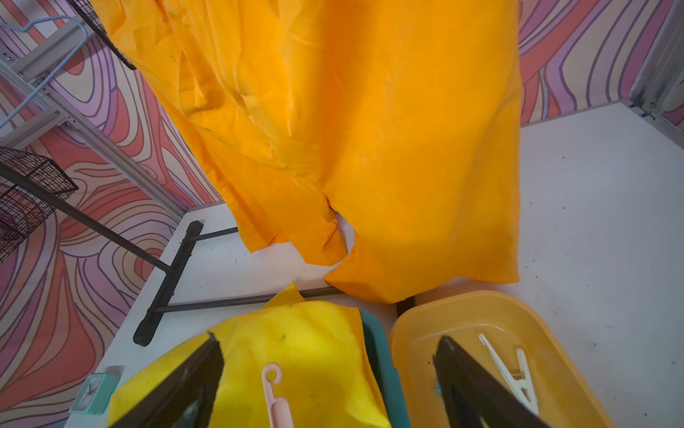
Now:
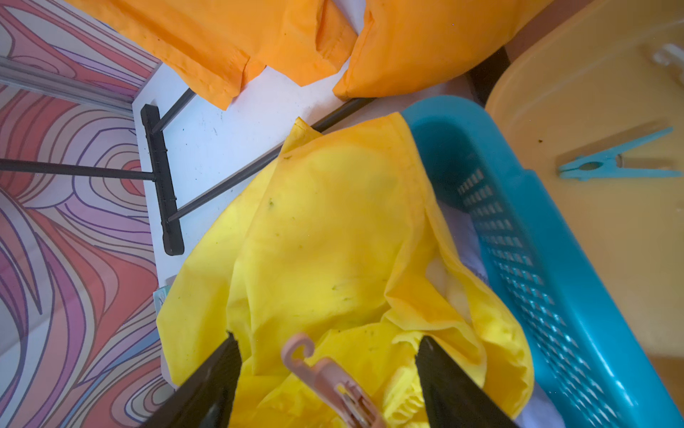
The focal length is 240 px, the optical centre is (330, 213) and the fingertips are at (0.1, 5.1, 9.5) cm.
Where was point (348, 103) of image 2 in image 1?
[329, 287]
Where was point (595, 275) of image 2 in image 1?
out of view
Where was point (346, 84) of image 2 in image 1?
[332, 277]
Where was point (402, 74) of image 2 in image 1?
[361, 288]
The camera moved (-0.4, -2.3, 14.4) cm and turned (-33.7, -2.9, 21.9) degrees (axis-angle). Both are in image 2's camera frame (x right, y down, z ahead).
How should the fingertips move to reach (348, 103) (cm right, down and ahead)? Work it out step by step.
In image 1: (329, 287)
Lens distortion: small, but non-square pixels can throw off triangulation
Estimated depth ≈ 27.2 cm
Right of the camera ≈ 2.1 cm
Down from the camera ≈ -11.7 cm
Offset = (right, down, depth) − fingertips = (2.1, -11.7, 27.2) − (0.1, 5.1, 9.5) = (2.0, -16.8, 17.7) cm
Is that point where the fingertips would close? no
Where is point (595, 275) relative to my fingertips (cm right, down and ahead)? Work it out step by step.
In image 1: out of view, so can't triangulate
Estimated depth ≈ 10.8 cm
Right of the camera ≈ 12.0 cm
Down from the camera ≈ 2.6 cm
Offset = (right, down, depth) − fingertips = (12.0, 2.6, 10.8) − (0.1, 5.1, 9.5) = (11.9, -2.5, 1.3) cm
Is that point where the fingertips would close? no
